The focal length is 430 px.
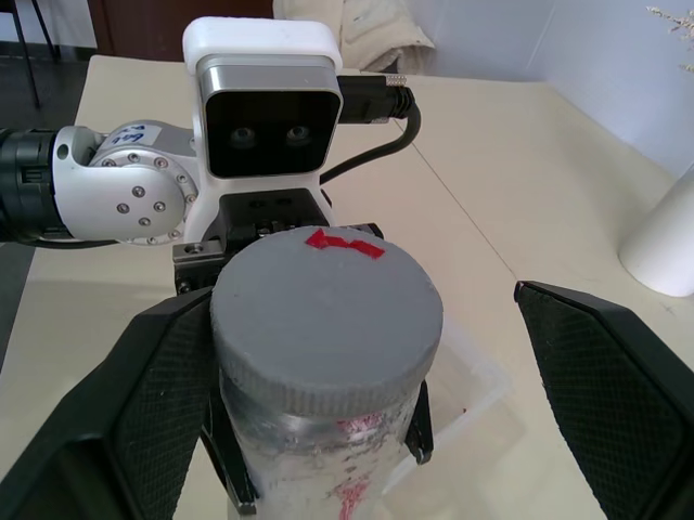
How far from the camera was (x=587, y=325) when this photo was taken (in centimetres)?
7.6

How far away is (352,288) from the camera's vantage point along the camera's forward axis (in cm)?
8.9

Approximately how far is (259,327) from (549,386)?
0.06 m

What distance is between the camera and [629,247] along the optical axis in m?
0.47

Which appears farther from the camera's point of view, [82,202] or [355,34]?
[355,34]

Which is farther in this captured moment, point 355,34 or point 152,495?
point 355,34

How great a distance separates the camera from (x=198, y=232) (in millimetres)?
172

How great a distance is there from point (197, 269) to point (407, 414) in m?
0.08

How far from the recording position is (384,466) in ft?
0.33

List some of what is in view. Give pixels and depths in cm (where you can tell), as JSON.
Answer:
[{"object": "box", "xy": [463, 382]}, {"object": "lid", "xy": [324, 320], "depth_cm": 8.2}]

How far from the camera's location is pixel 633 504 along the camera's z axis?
0.06 m

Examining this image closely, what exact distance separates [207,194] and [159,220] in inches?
2.48

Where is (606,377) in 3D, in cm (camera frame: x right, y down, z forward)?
(4.4, 2.1, 7.1)

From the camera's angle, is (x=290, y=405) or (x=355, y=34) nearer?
(x=290, y=405)

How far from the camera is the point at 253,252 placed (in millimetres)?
97

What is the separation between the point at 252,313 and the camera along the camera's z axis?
0.08m

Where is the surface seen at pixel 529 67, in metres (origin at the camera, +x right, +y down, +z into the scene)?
(0.416, -0.404, 0.936)

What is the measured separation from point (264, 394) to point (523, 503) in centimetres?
25.9
